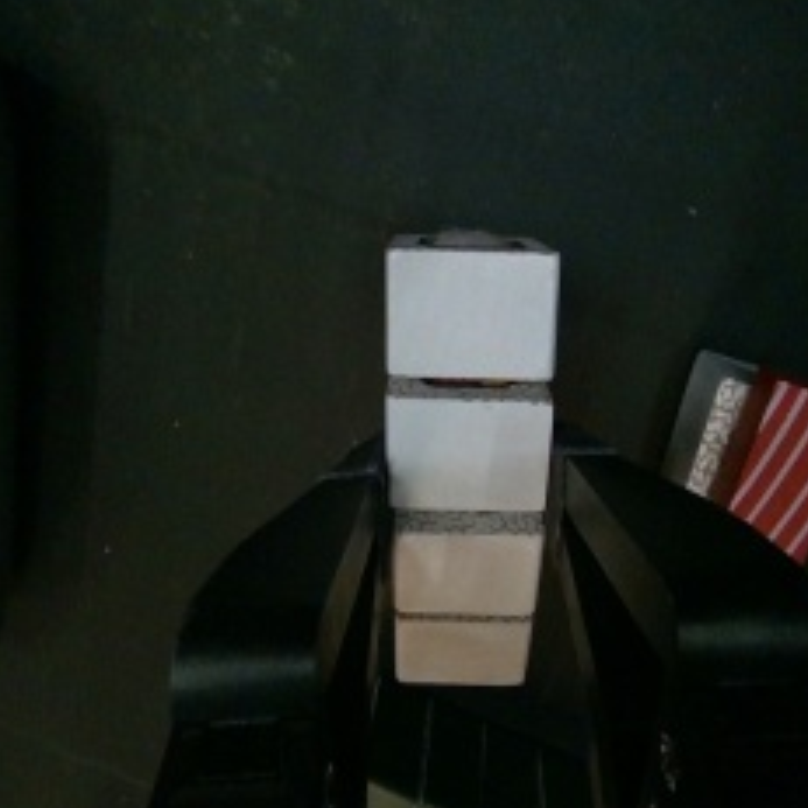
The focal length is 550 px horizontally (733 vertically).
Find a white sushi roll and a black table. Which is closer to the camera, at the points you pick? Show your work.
White sushi roll: at (473, 410), depth: about 11.6 cm
Black table: at (162, 253), depth: about 18.3 cm
Comparison: 11.6 < 18.3
Closer: white sushi roll
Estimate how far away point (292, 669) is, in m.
0.070
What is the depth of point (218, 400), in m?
0.192
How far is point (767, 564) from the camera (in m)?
0.076
